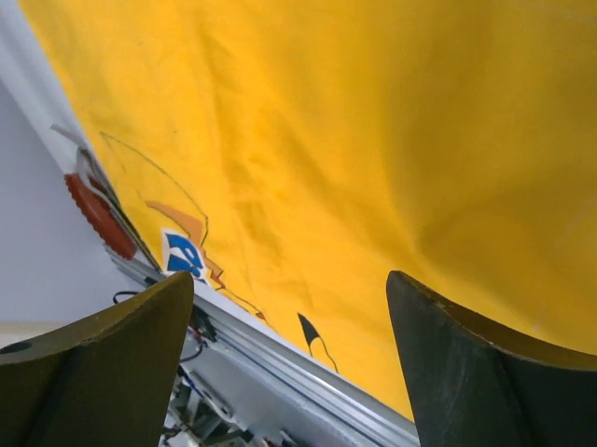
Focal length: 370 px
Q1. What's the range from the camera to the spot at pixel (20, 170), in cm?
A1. 69.0 cm

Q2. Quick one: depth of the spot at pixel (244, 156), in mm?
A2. 250 mm

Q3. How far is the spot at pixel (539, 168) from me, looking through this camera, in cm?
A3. 13.2 cm

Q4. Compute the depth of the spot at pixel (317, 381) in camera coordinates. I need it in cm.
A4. 41.6 cm

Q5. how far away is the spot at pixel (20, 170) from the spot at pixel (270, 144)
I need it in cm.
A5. 69.7 cm

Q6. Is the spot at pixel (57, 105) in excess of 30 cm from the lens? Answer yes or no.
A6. Yes

